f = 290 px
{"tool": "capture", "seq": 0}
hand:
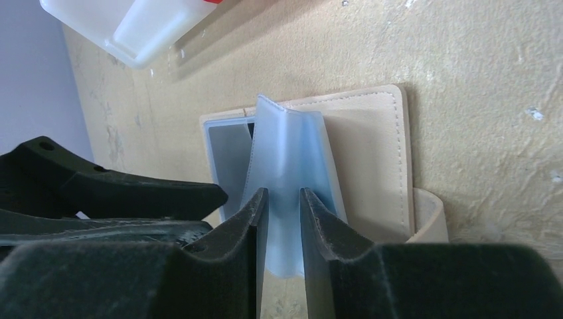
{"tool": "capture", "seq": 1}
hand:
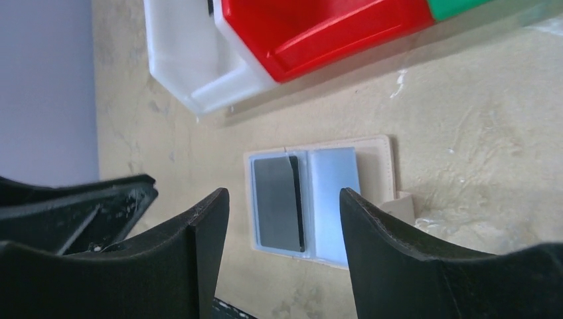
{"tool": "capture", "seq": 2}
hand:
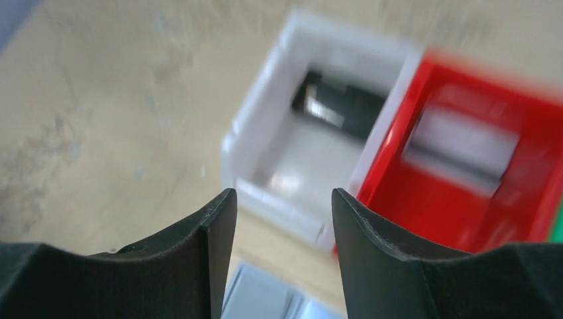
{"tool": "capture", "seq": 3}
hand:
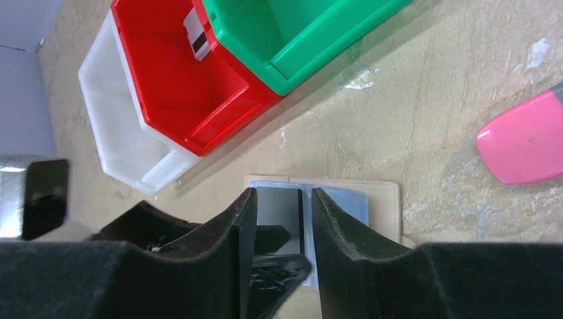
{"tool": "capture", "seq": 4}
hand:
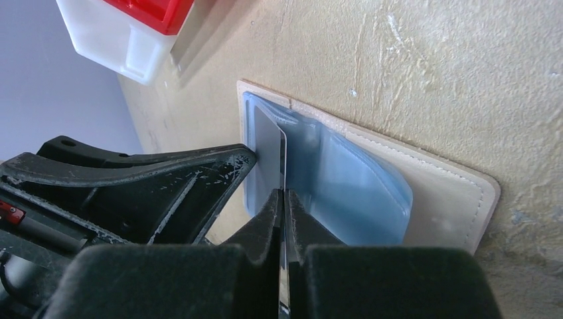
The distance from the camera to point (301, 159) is fifteen centimetres.
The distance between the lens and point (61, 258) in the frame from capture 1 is four centimetres.
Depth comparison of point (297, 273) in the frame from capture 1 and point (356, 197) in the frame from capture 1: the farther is point (297, 273) in the frame from capture 1.
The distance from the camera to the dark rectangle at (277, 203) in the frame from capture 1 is twenty-seven centimetres.
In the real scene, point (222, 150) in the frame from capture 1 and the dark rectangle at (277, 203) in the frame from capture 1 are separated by eleven centimetres, point to point.
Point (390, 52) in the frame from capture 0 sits eleven centimetres from the camera.
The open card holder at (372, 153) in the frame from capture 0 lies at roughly twelve centimetres from the camera.
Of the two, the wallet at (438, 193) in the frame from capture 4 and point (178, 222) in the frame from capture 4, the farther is point (178, 222) in the frame from capture 4.
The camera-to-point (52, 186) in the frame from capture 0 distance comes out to seventeen centimetres.
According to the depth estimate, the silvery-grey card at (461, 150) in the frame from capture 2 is twenty-seven centimetres from the camera.
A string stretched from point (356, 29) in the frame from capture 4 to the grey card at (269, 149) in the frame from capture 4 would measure nine centimetres.
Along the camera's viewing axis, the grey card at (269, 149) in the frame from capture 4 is seventeen centimetres out.
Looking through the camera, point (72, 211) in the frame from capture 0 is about seventeen centimetres away.
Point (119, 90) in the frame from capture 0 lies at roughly thirty-seven centimetres from the camera.
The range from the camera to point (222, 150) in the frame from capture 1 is thirty-four centimetres.
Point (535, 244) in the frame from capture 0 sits nine centimetres from the camera.
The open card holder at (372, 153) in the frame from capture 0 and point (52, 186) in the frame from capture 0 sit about eighteen centimetres from each other.
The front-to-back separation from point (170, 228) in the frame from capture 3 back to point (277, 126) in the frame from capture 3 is seven centimetres.
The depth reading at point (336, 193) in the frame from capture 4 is fourteen centimetres.
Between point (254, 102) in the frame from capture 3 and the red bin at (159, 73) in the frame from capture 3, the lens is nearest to point (254, 102) in the frame from capture 3.
